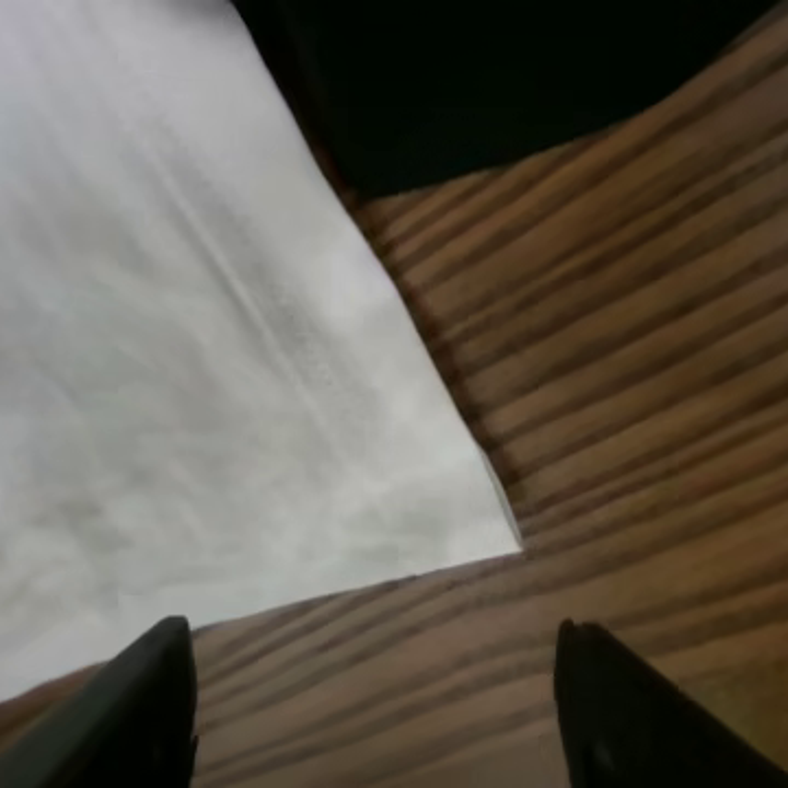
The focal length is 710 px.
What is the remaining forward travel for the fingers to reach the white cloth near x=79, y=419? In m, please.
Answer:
approx. 0.061 m
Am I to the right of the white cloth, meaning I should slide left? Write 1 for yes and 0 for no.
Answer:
1
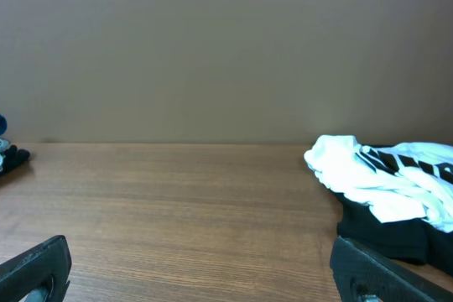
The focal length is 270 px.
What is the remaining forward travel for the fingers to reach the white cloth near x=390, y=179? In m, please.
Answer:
approx. 0.282 m
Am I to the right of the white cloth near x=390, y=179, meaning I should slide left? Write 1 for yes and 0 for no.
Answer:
0
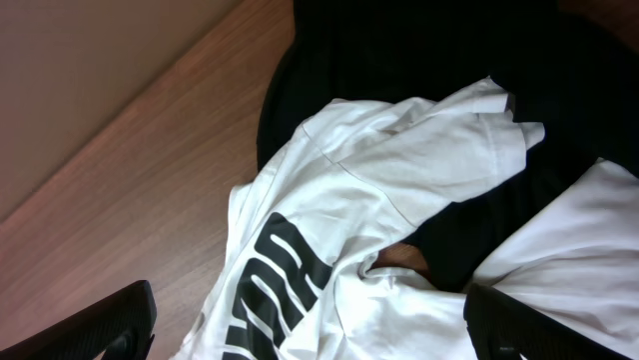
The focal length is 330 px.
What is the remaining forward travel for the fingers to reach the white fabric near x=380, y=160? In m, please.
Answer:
approx. 0.182 m
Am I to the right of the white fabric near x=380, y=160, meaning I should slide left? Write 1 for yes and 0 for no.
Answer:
0
